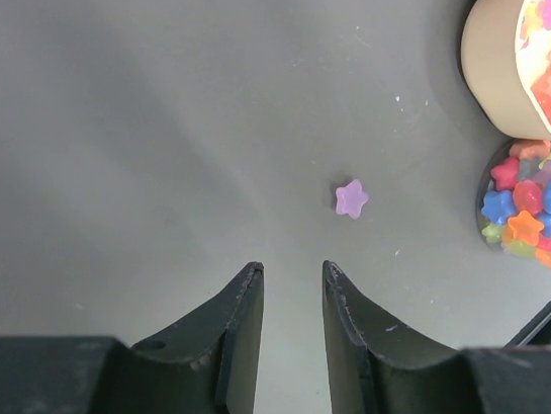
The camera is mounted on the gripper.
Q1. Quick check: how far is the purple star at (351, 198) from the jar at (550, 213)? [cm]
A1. 12 centimetres

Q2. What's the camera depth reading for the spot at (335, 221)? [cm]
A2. 23 centimetres

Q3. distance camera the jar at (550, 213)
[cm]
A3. 22 centimetres

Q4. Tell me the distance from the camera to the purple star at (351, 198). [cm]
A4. 22 centimetres

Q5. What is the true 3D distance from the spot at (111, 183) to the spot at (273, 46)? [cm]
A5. 10 centimetres

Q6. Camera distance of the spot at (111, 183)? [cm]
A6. 18 centimetres

